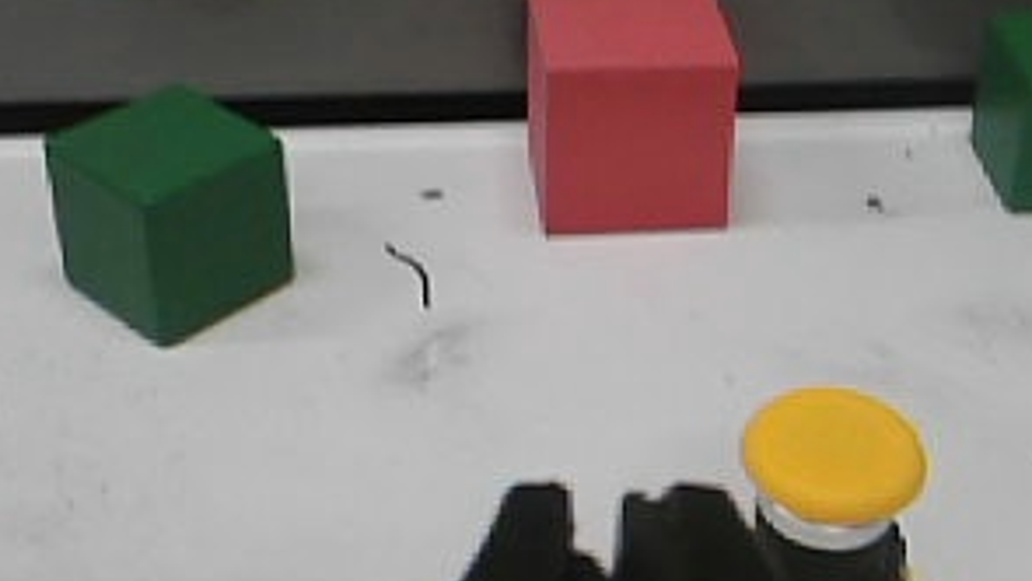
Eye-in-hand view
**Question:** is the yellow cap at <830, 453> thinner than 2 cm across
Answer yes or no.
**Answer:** No

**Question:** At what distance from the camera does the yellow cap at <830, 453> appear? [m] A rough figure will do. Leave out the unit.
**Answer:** 0.35

